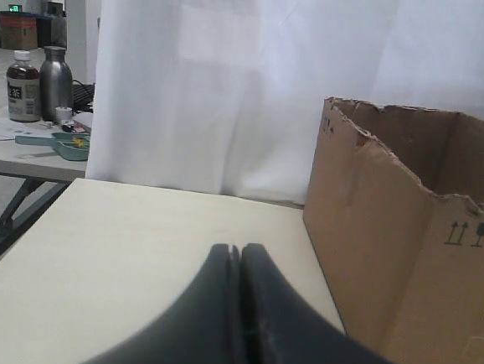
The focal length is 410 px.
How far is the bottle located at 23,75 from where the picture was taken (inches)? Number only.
39.8
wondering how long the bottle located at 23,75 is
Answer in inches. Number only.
6.8
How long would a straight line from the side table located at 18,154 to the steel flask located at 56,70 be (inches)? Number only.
14.5
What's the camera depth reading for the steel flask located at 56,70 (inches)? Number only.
44.1
